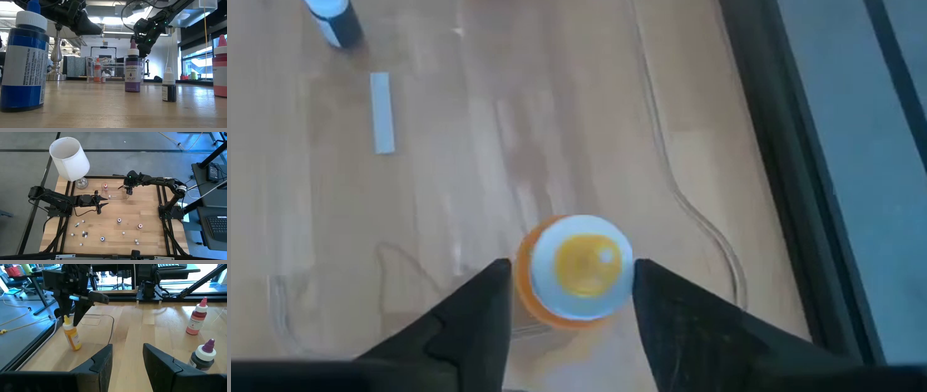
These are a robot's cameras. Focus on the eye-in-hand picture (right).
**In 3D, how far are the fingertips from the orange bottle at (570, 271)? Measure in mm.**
9mm

